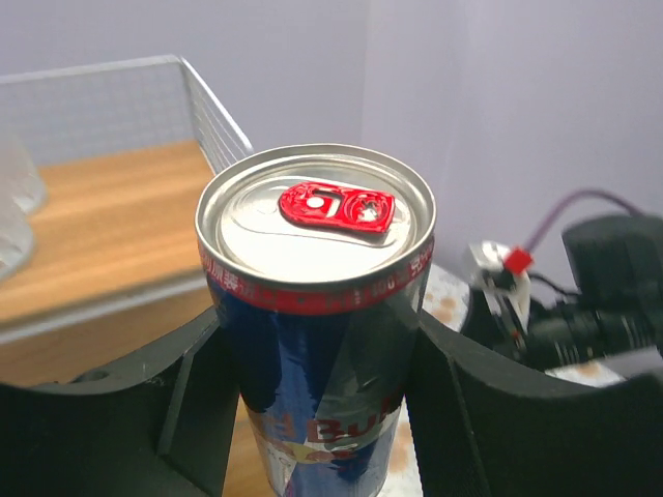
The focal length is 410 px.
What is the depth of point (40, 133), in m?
0.324
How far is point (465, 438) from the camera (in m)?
0.070
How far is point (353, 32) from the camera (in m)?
0.789
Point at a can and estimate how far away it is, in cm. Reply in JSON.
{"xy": [316, 232], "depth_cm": 8.1}
